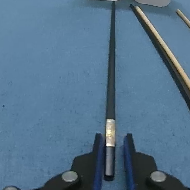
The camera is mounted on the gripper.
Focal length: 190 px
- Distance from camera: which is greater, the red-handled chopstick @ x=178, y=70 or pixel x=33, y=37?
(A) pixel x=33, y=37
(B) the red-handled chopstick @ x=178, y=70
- A
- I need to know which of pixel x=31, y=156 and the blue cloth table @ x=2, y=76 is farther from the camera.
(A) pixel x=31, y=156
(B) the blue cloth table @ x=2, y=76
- B
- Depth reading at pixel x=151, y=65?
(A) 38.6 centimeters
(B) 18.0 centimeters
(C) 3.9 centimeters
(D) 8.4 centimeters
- B
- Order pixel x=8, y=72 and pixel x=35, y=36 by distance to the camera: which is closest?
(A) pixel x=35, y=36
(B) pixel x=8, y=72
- B
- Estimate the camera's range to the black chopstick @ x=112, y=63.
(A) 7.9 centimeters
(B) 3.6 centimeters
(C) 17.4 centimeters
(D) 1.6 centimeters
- C
